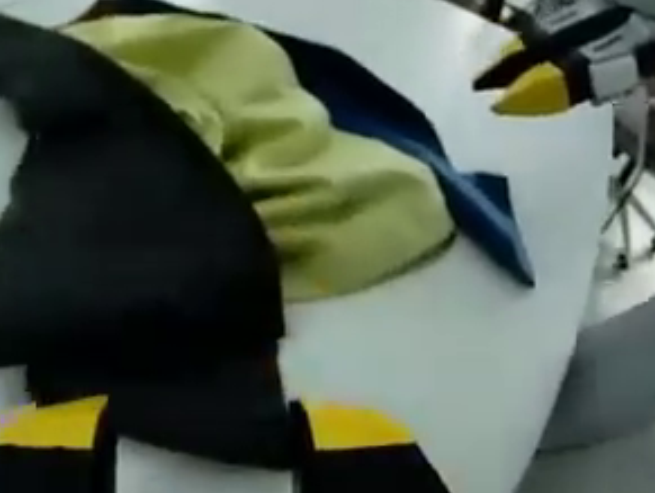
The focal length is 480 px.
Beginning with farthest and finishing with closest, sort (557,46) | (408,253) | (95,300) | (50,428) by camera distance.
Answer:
(557,46) > (408,253) > (95,300) > (50,428)

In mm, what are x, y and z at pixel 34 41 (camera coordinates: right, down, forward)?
(-170, -123, 227)

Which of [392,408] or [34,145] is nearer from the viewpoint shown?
[392,408]

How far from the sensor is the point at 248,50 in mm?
253

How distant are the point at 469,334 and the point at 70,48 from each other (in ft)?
0.840

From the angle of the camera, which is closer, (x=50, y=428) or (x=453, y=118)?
(x=50, y=428)

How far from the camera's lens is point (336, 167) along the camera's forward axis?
218 mm

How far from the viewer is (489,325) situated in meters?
0.222

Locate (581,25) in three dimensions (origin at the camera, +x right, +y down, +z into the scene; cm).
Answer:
(18.4, -13.8, 26.8)

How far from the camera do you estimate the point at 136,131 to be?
198mm

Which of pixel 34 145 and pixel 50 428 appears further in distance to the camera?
pixel 34 145

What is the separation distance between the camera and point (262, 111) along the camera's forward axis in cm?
23.3

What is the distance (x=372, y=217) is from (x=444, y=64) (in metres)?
0.291

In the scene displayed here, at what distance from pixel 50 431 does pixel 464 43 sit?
548mm

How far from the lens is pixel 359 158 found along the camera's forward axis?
0.761 ft

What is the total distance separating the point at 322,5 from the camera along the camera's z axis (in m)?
0.491

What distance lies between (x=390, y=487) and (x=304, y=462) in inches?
0.76

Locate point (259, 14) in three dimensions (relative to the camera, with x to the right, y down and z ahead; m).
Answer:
(-0.059, -0.230, 0.434)

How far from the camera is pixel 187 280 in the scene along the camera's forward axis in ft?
0.516

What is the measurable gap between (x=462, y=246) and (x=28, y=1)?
0.471m

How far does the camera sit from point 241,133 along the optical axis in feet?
0.747

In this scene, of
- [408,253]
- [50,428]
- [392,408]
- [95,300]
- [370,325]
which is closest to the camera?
[50,428]

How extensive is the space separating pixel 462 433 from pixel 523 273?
102 millimetres
